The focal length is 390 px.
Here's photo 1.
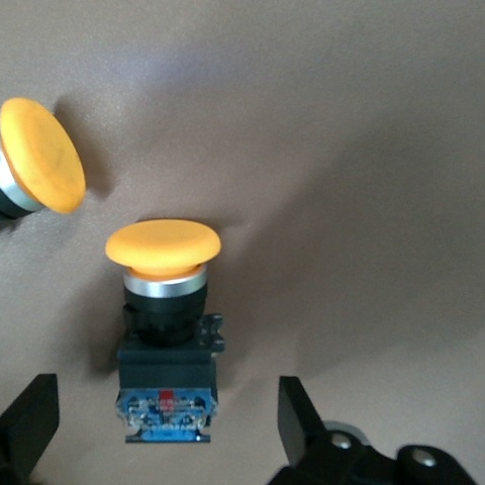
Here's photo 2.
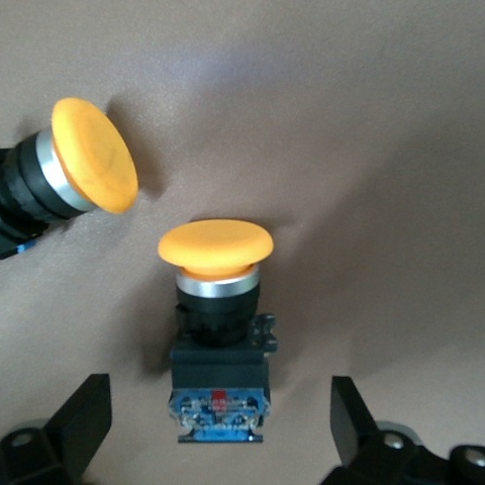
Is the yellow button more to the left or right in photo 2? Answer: left
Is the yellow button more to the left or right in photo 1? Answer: left
